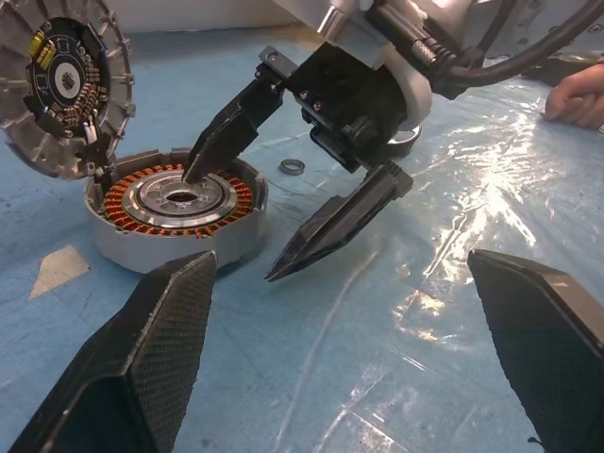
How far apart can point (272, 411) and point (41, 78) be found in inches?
6.55

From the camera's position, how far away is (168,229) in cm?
17.5

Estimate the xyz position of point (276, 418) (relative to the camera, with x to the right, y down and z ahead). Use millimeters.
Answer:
(-10, 74, 144)

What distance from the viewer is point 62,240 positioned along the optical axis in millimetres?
199

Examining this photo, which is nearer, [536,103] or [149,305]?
[149,305]

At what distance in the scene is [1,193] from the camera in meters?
0.223

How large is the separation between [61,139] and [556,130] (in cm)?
54.4

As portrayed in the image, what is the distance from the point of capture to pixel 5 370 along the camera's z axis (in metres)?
0.143

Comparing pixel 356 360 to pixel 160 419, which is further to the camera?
pixel 356 360

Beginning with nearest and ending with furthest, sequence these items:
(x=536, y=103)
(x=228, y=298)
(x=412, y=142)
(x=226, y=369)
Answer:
(x=226, y=369) → (x=228, y=298) → (x=412, y=142) → (x=536, y=103)

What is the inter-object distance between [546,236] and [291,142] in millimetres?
220

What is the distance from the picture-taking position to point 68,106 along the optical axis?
6.73 inches

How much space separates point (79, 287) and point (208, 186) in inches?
3.19

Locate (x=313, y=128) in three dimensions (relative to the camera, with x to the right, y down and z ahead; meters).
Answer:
(0.006, -0.055, 0.205)

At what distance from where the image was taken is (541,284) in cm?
7.0

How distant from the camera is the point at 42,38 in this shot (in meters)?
0.149

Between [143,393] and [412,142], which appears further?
[412,142]

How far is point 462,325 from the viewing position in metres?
0.194

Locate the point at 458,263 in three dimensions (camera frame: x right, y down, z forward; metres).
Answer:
(0.098, 0.023, 0.235)

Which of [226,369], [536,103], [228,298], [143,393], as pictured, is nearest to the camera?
[143,393]

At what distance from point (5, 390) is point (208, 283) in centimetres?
10.7

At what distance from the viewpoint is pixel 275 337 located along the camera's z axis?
6.85 inches

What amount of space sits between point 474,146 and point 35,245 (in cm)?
39.4
